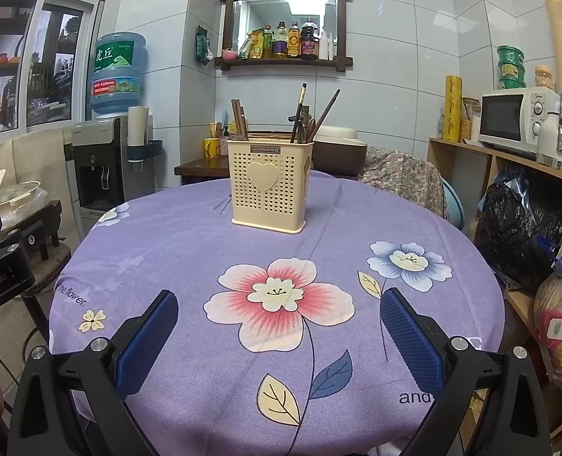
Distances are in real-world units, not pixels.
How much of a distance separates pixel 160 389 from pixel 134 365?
13.4 centimetres

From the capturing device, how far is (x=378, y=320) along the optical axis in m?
0.246

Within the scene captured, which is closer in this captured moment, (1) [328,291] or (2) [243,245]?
(1) [328,291]

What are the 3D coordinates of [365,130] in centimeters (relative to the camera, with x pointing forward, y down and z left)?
(129.4, -54.7, -47.5)

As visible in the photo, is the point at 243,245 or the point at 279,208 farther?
the point at 279,208

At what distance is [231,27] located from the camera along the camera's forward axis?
3.690ft

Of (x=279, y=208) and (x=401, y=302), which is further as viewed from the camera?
(x=279, y=208)

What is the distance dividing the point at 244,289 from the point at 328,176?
61.2 centimetres

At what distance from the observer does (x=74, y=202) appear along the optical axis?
0.931m

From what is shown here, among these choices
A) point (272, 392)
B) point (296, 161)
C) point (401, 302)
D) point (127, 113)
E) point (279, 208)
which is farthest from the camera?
point (127, 113)

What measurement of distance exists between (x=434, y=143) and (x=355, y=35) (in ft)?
2.545

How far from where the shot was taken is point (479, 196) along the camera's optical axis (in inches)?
38.14

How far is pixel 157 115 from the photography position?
102.3 centimetres

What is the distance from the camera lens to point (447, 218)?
938 mm

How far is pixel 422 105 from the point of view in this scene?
1.170m

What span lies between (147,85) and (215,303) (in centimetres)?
119.7

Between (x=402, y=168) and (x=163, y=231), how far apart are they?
863 millimetres

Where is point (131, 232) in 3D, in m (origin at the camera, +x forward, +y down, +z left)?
(0.413, 0.010, 0.279)

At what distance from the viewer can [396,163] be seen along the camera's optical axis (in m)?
0.895

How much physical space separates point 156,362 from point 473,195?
4.689 feet

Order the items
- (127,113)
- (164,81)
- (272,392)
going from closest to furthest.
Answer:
1. (272,392)
2. (127,113)
3. (164,81)

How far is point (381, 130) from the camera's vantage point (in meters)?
1.276

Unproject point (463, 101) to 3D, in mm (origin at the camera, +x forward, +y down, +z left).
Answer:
(935, -643, -954)
